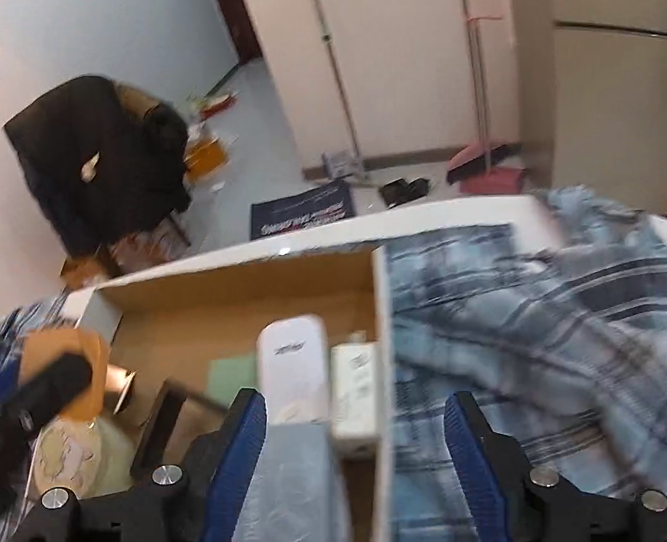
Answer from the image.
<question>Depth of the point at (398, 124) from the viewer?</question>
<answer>The camera is separated from the point at (398, 124) by 153.6cm.</answer>
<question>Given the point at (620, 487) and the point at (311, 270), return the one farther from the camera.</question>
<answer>Of the point at (620, 487) and the point at (311, 270), the more remote from the camera is the point at (311, 270).</answer>
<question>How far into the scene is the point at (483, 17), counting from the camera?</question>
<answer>The camera sees the point at (483, 17) at a depth of 105.5cm.</answer>
